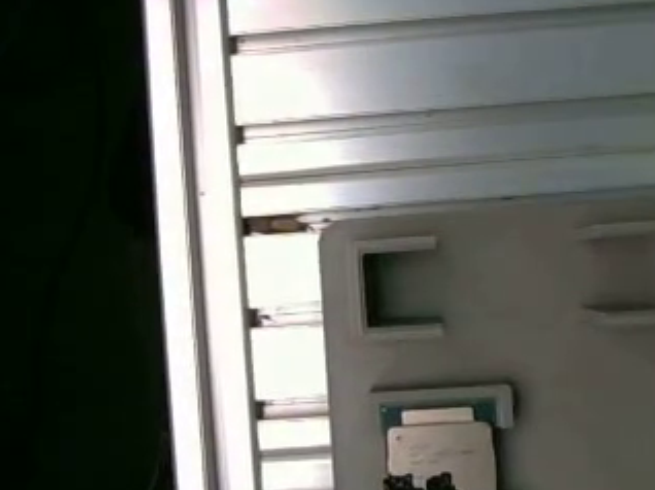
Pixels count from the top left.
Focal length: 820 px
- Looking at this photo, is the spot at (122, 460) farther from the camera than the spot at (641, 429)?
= Yes
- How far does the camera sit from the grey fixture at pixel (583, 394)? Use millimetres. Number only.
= 338
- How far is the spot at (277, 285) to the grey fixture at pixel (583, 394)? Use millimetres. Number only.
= 137
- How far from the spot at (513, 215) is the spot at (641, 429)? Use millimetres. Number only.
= 104
